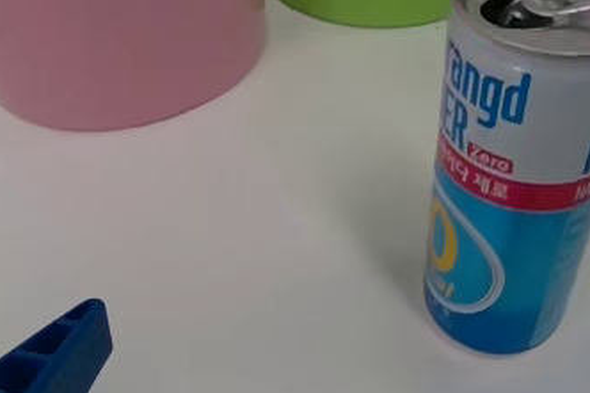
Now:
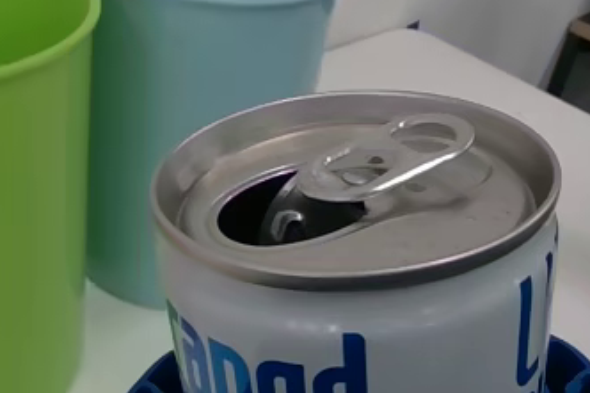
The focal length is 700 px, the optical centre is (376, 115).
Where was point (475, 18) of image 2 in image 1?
out of view
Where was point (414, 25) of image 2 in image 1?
out of view
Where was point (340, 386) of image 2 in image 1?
moved
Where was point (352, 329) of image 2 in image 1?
moved
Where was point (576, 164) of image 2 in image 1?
out of view
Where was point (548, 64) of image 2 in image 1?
out of view
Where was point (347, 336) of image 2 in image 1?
moved
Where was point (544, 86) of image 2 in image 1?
out of view
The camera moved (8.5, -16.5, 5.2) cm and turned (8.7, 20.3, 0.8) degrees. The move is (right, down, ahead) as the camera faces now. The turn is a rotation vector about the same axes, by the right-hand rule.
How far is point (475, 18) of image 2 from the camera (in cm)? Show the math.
Match in image 1: out of view, so can't triangulate
Depth by eye ≈ 110.9 cm
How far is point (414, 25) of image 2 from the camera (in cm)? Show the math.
Match in image 1: out of view, so can't triangulate
Depth by eye ≈ 96.7 cm
